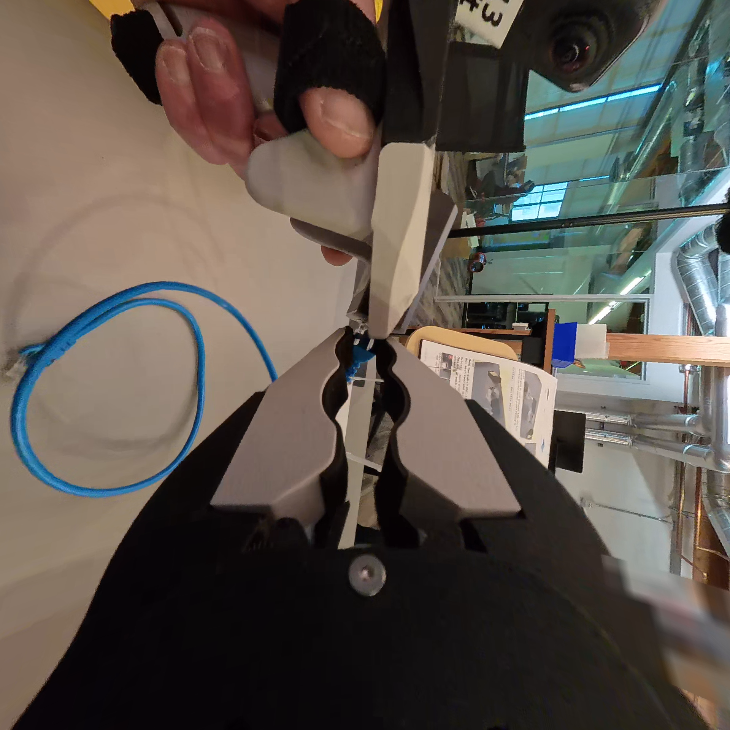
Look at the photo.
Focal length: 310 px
For the table at [99, 197] and the spot at pixel [282, 479], which is farther from the camera?
the table at [99, 197]

what depth is the spot at pixel [513, 68] at
(in mm)
roughly 1108 millimeters

What's the 3D distance the spot at pixel [590, 300] to the spot at pixel [187, 378]? (in mm)
roughly 4400 millimeters

Quick one: how much further out is the spot at pixel [694, 328] than the spot at pixel [62, 611]? (in mm)
roughly 2913 millimeters

I need to know if the spot at pixel [187, 378] is closer than 200 millimeters to the camera. (yes/no)
no

Give the depth of the spot at pixel [590, 300] relative to the camera. (in mm)
roughly 3595 millimeters

Can you tell how far the spot at pixel [500, 575] is from the camera? (in mm)
roughly 50 millimeters

